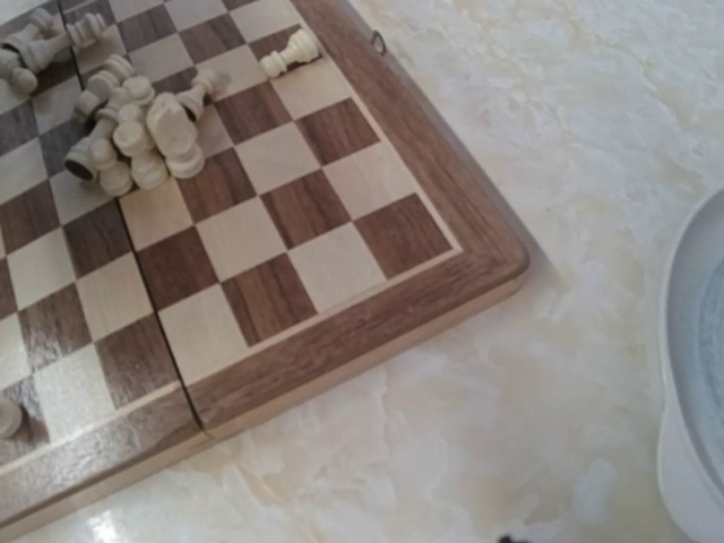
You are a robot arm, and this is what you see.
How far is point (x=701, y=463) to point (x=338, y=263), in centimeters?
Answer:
Best guess: 16.0 cm.
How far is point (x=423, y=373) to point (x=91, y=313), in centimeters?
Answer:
Best guess: 13.9 cm.
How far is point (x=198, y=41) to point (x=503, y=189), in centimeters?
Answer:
Best guess: 17.7 cm.
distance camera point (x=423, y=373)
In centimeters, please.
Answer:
I'd say 23.4 cm.
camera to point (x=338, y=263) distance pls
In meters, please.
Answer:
Around 0.229 m.
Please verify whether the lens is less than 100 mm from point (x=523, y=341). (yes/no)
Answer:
no
